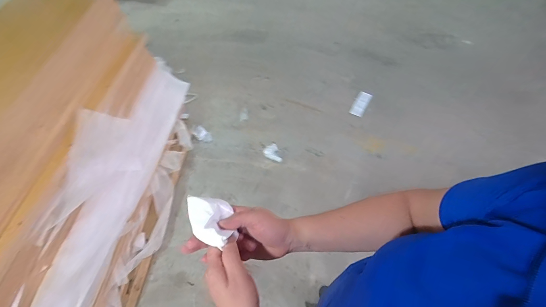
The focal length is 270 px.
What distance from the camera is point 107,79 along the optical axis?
40.72 inches

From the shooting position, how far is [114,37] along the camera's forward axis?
3.500 ft

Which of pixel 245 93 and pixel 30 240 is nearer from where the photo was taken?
pixel 30 240

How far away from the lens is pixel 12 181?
78.4cm

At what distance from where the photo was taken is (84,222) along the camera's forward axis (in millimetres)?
980

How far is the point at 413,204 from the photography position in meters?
0.379

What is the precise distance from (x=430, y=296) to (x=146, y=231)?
52.58 inches

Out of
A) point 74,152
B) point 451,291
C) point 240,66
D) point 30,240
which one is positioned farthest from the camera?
point 240,66

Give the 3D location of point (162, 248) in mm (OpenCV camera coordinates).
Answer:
(-584, 501, 1404)

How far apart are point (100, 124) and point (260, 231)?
0.901 meters

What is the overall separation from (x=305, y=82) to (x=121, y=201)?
1335mm

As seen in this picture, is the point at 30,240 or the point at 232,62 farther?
the point at 232,62

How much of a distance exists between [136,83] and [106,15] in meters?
0.267

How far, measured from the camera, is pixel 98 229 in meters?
1.025

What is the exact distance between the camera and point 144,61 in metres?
1.221

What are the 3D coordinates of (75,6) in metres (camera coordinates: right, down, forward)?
(-1.020, -0.760, 1.373)

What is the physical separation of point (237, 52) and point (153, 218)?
54.95 inches

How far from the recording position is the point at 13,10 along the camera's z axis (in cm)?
130.1

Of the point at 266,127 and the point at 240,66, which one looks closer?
the point at 266,127

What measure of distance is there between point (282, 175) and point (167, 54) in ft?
4.223

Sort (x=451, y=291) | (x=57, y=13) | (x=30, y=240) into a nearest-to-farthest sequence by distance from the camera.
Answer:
(x=451, y=291)
(x=30, y=240)
(x=57, y=13)

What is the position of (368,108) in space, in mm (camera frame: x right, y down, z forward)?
(606, -286, 1694)

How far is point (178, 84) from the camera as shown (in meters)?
1.400
